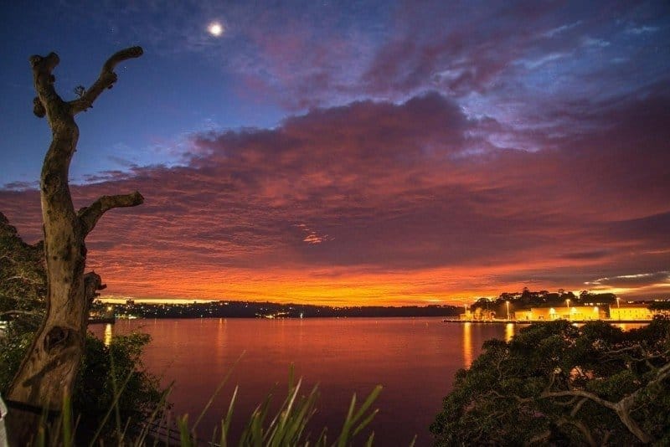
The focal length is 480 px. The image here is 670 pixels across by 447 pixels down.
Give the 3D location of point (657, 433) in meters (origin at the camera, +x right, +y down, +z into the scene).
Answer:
(8.11, 5.27, 12.04)

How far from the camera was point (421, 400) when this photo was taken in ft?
166

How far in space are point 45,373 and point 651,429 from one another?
45.3 ft

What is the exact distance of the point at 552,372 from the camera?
1577 centimetres

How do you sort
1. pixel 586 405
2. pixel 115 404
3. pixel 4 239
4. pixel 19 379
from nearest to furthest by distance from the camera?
pixel 115 404, pixel 19 379, pixel 586 405, pixel 4 239

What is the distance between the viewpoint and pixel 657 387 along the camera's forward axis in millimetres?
11469

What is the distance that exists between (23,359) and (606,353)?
16204 millimetres

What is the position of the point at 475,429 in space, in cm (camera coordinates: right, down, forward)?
(473, 693, 1614)

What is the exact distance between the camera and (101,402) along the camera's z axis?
61.1 ft

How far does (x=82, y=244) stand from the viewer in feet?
14.0

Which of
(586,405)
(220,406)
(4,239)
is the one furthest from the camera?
(220,406)

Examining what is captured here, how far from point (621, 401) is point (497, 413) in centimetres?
458

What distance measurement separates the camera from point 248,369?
2790 inches

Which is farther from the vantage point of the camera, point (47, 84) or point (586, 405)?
point (586, 405)

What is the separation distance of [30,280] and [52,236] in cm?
1354

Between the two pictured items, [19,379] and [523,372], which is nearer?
[19,379]

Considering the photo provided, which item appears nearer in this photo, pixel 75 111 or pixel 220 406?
pixel 75 111

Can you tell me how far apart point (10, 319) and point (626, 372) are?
20.3 meters

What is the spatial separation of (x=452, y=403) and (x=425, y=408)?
1280 inches

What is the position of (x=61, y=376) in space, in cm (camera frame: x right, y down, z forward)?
(-212, 119, 372)

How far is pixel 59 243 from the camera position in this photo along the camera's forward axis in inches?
160

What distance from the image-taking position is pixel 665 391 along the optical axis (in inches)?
455

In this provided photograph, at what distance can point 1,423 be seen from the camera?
869 mm
